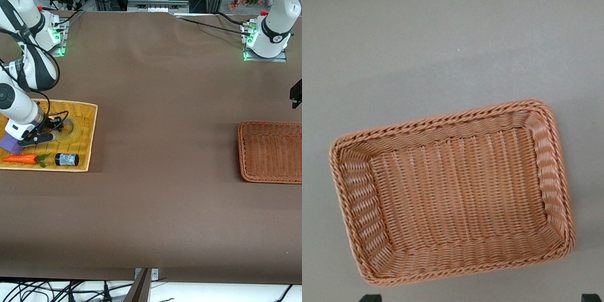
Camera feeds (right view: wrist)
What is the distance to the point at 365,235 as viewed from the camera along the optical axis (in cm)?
56.8

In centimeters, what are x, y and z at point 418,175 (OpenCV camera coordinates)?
(-5.7, 4.2, 57.9)

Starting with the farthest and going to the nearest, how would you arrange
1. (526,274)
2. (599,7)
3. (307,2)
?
(307,2) → (526,274) → (599,7)

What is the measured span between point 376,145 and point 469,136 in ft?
0.48

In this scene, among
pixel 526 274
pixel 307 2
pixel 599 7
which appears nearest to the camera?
pixel 599 7

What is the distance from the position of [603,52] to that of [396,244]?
0.47m

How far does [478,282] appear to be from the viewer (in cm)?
57.3

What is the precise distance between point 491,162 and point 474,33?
207mm

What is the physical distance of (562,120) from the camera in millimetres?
531

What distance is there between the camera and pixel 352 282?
61.9 centimetres

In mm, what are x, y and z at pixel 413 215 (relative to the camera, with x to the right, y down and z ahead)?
(-66, 111, 586)

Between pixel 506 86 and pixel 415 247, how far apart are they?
1.031 feet

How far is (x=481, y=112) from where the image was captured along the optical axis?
0.49 m

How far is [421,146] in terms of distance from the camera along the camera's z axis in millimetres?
575

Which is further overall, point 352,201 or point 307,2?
point 307,2

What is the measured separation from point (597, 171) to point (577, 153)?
0.04m

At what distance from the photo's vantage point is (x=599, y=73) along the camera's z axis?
516 millimetres

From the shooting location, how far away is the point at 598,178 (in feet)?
1.72

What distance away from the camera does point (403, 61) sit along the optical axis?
1.888 feet

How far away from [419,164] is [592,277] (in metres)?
0.35

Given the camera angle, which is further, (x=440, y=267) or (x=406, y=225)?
(x=406, y=225)

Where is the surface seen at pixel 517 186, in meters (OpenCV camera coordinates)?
(0.107, 0.059, 0.549)

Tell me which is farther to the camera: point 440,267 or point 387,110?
point 387,110
